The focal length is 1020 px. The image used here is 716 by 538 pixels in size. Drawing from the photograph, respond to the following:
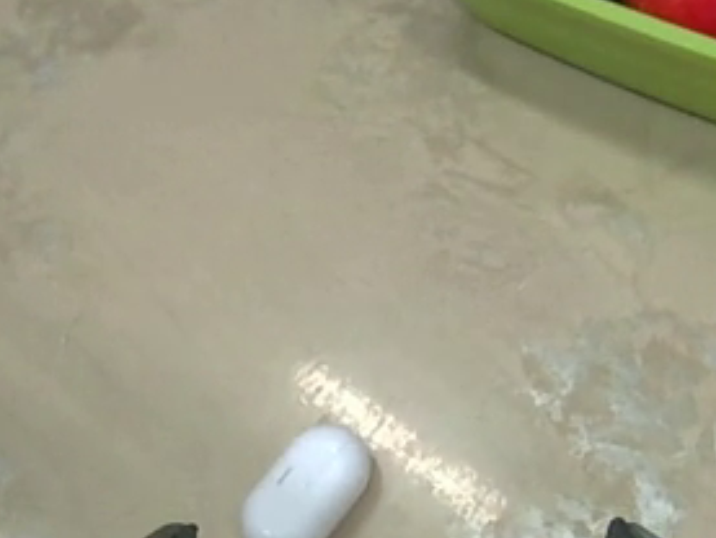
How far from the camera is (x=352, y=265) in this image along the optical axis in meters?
0.500

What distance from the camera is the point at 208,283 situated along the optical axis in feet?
1.689

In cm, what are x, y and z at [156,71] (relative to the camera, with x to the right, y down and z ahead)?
(-11.0, -10.6, 58.5)

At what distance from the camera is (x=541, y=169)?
0.500m

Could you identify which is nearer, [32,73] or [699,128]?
[699,128]

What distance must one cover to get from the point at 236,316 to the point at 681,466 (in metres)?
0.221

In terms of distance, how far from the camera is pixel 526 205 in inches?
19.41

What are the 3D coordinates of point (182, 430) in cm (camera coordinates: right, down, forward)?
(-8.3, 7.7, 48.0)

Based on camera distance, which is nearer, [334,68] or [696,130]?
[696,130]

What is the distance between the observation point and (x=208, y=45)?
585mm

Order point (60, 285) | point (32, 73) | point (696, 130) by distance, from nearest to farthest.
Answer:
1. point (696, 130)
2. point (60, 285)
3. point (32, 73)

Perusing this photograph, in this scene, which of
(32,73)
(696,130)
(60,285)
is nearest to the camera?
(696,130)

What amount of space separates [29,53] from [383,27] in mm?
209

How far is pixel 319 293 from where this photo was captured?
49.7 centimetres

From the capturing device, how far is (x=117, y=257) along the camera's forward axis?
0.534m

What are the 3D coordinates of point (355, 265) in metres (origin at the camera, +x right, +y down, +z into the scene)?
(-0.001, -0.001, 0.499)

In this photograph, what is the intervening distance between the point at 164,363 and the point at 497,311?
0.536 feet

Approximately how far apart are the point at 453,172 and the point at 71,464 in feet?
0.765

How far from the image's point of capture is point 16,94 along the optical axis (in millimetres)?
602

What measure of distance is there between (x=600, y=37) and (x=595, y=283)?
0.352 feet

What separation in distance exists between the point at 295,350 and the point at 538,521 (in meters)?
0.142

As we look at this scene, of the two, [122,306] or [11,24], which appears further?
[11,24]

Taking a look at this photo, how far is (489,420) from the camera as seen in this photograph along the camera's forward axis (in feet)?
1.467
